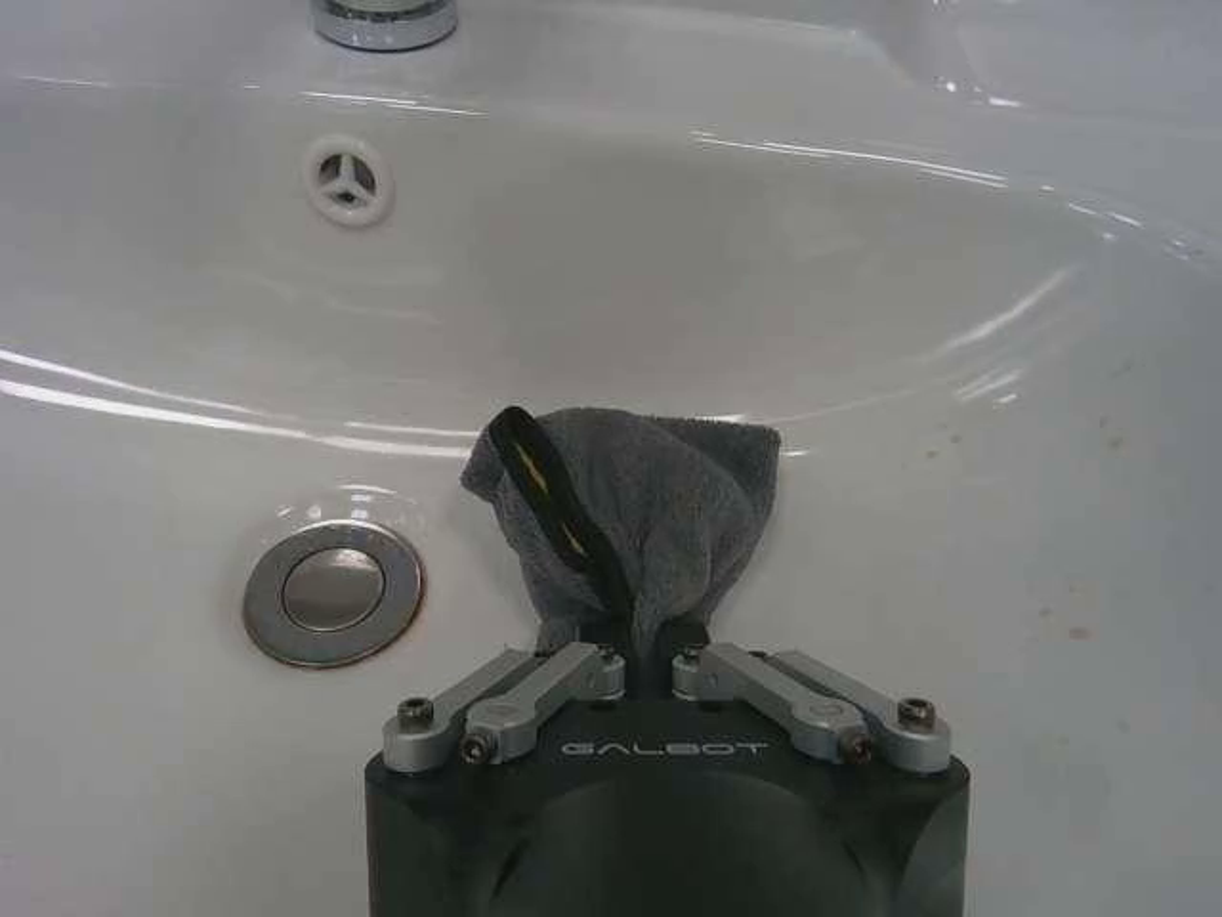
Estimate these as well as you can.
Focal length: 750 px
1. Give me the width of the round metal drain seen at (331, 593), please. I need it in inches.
2.4 inches
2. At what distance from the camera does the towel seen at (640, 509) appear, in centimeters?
19.6 centimeters
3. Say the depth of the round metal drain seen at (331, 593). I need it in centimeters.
25.7 centimeters
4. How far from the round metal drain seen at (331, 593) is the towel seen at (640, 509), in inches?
4.9 inches
